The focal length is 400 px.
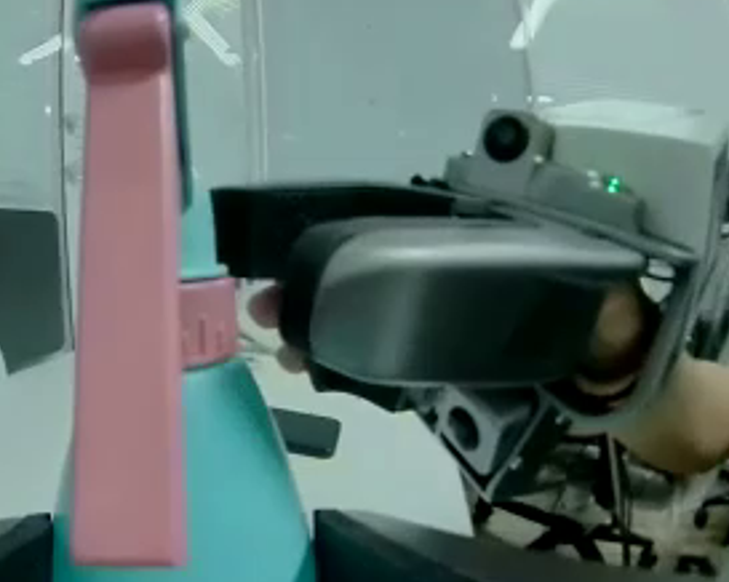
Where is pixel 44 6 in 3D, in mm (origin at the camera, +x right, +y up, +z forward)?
(-497, 536, 477)

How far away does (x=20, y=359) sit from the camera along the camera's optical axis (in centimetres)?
44.2

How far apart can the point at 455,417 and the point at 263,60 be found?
6.567 ft

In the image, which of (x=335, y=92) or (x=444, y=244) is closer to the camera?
(x=444, y=244)

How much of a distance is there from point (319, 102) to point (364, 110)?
202mm

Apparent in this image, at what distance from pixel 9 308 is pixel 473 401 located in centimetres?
59.6

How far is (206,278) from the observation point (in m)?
0.070

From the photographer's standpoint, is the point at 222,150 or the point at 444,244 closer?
the point at 444,244

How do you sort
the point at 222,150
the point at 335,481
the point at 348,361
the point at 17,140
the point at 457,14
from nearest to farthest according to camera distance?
the point at 348,361, the point at 335,481, the point at 17,140, the point at 222,150, the point at 457,14

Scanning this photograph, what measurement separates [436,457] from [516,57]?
73.06 inches

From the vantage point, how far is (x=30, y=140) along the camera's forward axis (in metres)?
0.481

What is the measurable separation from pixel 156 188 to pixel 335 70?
1951 mm

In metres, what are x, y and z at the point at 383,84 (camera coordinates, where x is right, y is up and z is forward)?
(0.127, 0.889, 1.757)

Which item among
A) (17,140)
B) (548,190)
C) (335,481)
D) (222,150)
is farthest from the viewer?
(222,150)

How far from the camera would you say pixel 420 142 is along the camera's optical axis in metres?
1.780

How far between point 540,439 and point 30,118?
75.3cm

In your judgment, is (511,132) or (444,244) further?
(511,132)

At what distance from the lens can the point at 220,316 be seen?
7.1 centimetres

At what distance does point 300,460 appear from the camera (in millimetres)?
359

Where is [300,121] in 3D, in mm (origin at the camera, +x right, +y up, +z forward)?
(-247, 767, 1781)

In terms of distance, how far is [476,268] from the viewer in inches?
2.74

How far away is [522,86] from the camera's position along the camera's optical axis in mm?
1742

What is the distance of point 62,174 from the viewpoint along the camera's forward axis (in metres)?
0.555
